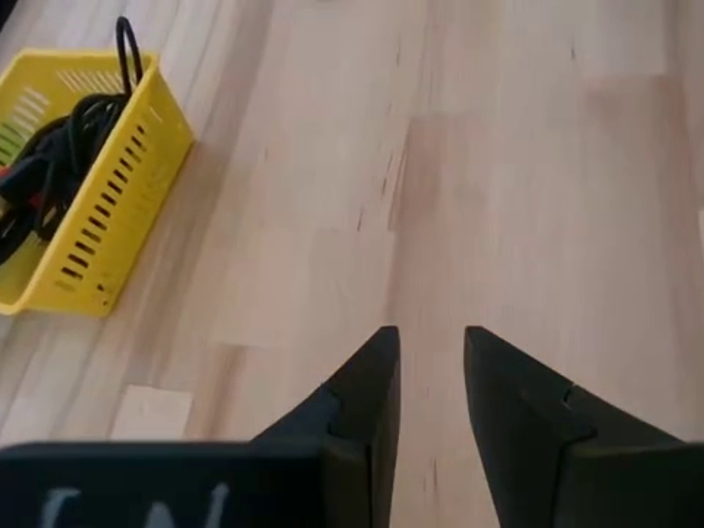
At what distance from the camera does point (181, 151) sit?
304 mm

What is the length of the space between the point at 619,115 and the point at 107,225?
27.1 cm

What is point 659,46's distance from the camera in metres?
0.24

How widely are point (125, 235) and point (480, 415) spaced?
24.3cm

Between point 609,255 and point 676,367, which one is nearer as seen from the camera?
point 676,367

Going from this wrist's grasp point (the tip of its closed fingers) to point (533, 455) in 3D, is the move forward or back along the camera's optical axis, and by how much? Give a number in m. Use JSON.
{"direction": "back", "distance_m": 0.043}

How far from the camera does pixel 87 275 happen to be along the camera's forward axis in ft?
0.83

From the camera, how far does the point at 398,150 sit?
263 millimetres

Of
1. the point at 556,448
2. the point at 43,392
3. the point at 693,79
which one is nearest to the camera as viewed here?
the point at 556,448

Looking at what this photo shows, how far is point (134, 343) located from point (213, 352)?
0.05 metres

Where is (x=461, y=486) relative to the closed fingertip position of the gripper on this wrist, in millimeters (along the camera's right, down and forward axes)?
(25, 70, 80)

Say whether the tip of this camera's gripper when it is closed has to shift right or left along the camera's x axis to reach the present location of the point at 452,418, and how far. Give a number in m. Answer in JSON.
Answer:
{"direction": "right", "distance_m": 0.024}

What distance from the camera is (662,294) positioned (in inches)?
7.56

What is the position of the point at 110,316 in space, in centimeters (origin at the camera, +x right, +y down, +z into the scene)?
(-13.5, 2.9, 27.8)

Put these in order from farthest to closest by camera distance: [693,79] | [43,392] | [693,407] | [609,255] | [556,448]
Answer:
[43,392]
[693,79]
[609,255]
[693,407]
[556,448]

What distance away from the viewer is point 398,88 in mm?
280

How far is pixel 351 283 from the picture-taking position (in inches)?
9.43

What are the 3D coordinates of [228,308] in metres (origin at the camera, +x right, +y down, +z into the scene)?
(-0.065, 0.024, 0.256)

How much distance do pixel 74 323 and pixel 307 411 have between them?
0.27 meters

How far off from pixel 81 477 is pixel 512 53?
0.947 feet

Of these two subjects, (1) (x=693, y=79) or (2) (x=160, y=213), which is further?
(2) (x=160, y=213)

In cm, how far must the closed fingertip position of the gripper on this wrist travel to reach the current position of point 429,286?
11.9

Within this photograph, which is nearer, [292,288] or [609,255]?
[609,255]

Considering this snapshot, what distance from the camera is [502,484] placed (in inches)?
3.09

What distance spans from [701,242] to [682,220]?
13 millimetres

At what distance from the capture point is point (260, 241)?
0.27 metres

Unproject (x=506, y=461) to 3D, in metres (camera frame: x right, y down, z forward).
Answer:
(0.025, 0.032, 0.075)
